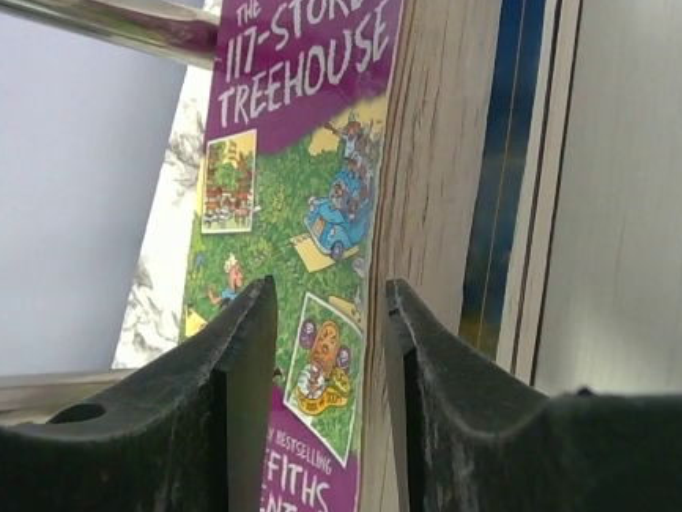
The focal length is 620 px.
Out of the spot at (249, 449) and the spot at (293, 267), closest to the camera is the spot at (249, 449).
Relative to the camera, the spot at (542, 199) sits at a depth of 6.9 inches.
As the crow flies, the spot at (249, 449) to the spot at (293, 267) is 3.7 inches.
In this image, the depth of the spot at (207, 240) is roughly 9.9 inches.
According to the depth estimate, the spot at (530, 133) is 6.5 inches from the camera.
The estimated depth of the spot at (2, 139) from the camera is 19.3 inches.
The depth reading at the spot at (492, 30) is 6.8 inches.
